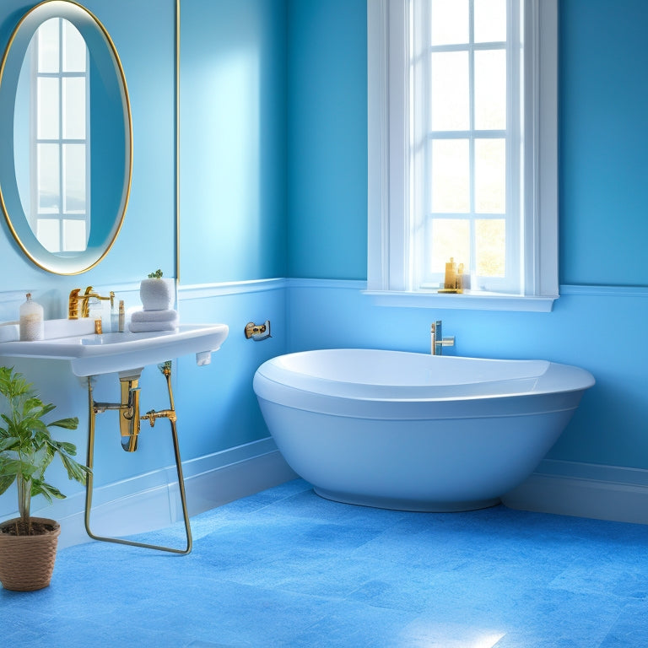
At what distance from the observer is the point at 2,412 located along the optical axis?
3.07m

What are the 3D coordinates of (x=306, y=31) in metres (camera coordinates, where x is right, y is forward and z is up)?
(-0.08, 4.57, 1.42)

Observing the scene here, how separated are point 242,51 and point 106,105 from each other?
3.23 feet

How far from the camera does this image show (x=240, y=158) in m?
4.26

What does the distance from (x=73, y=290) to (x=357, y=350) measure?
5.06ft

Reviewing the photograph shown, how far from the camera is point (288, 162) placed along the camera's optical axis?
467cm

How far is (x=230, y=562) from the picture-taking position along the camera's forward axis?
3.28 metres

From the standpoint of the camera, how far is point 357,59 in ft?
14.6

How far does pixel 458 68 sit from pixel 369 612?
2.55 metres

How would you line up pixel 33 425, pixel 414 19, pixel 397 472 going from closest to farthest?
pixel 33 425, pixel 397 472, pixel 414 19

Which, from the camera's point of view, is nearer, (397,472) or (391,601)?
(391,601)

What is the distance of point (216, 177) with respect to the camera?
161 inches

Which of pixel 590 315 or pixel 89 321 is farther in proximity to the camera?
pixel 590 315

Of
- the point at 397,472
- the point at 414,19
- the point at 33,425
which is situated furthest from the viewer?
the point at 414,19

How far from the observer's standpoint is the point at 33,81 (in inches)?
124

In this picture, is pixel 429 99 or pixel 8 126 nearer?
pixel 8 126

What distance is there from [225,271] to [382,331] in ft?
2.68

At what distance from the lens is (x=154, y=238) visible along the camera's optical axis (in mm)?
3732

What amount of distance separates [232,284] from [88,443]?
1.13 metres

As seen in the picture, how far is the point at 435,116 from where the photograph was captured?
4.35 metres

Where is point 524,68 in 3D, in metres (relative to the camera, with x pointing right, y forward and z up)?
(0.85, 4.00, 1.09)

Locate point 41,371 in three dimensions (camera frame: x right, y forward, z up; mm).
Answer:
(-965, 3217, -163)

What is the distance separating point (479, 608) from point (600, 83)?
2220 mm
